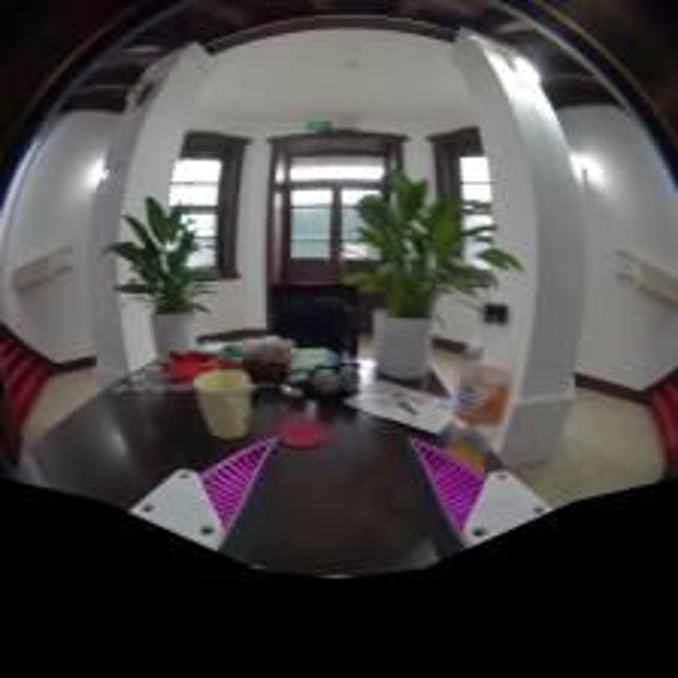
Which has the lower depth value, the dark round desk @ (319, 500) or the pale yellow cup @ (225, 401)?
the dark round desk
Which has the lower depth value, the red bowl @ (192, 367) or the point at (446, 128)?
the red bowl @ (192, 367)
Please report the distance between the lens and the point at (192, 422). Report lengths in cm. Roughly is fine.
43 centimeters
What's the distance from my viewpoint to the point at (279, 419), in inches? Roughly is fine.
19 inches
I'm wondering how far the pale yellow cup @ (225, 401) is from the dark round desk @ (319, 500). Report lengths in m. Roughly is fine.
0.20 meters
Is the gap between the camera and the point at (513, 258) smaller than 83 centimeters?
yes
